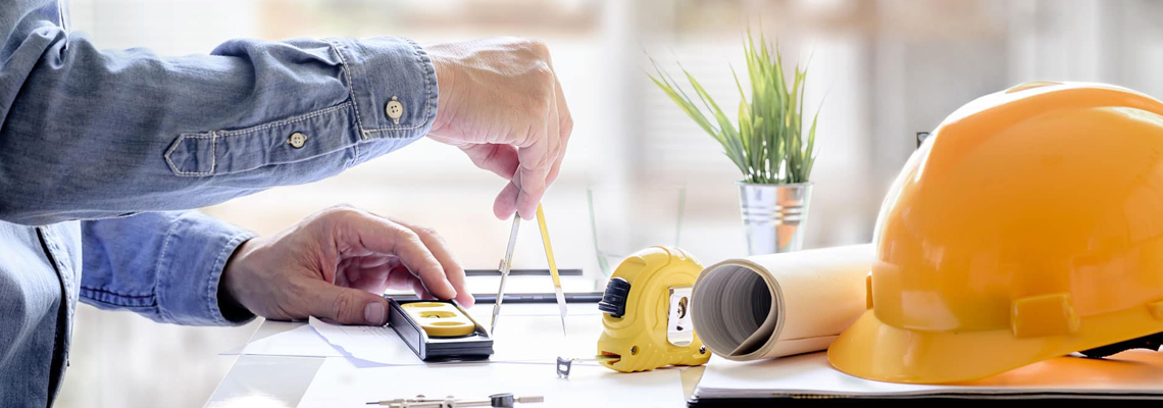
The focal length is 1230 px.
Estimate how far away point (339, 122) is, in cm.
72.2
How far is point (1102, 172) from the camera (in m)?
0.626
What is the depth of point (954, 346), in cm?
63.3
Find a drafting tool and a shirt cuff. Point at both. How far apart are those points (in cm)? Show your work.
Drafting tool: at (553, 266), depth ~ 88.6 cm
Shirt cuff: at (197, 269), depth ~ 92.5 cm
Gap in the image plane ~ 26.9 cm
Depth gap = 92.5 - 88.6 = 3.9 cm
Total distance = sqrt(gap in the image plane**2 + depth gap**2) = sqrt(26.9**2 + 3.9**2) = 27.2 cm
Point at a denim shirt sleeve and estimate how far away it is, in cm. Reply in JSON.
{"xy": [159, 265], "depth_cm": 94.7}
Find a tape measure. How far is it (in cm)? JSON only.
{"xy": [650, 313], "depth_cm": 72.1}
